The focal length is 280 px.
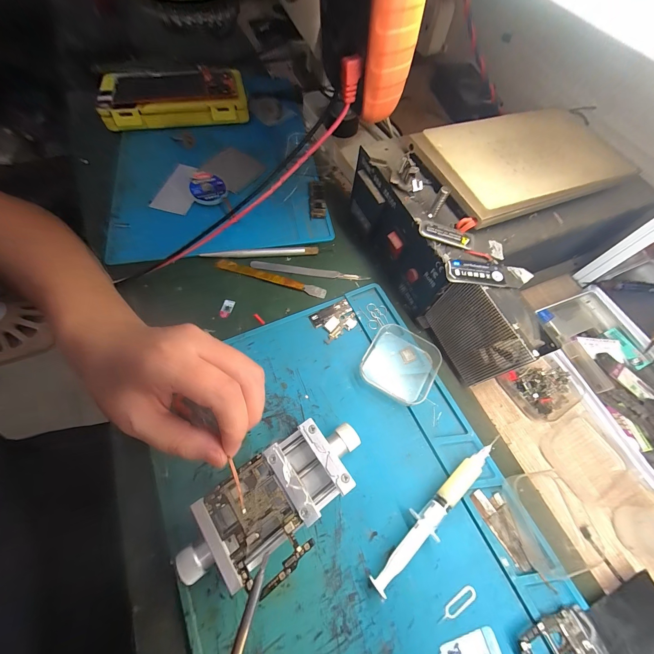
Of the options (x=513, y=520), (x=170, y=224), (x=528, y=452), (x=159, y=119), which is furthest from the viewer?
(x=159, y=119)

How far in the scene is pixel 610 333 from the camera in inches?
11.74

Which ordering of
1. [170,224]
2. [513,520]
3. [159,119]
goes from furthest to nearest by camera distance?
[159,119] > [170,224] > [513,520]

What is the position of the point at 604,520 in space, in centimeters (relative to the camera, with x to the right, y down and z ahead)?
(22.5, 15.7, 22.7)

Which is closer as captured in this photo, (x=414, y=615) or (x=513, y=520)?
(x=414, y=615)

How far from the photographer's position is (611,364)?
280 millimetres

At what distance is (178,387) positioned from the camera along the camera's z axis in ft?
0.518

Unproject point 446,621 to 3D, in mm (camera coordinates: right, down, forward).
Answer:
(81, 200, 191)

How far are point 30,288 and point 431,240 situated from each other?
319 mm

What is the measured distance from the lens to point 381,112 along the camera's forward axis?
0.204 m

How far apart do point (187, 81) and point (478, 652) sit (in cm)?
66.7

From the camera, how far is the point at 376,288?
302mm

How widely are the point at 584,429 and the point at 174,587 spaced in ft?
1.165

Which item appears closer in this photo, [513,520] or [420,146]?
[513,520]

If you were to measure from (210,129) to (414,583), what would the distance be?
551 mm

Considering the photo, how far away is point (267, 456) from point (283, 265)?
195 mm

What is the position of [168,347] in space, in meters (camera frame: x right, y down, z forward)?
(-0.091, 0.012, 0.162)

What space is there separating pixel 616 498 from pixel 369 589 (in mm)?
220

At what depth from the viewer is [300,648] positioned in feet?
0.592

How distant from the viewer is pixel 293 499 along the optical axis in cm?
19.0

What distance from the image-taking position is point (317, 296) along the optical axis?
0.298 metres

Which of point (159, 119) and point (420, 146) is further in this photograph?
point (159, 119)

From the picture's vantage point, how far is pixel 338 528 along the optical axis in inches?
8.26
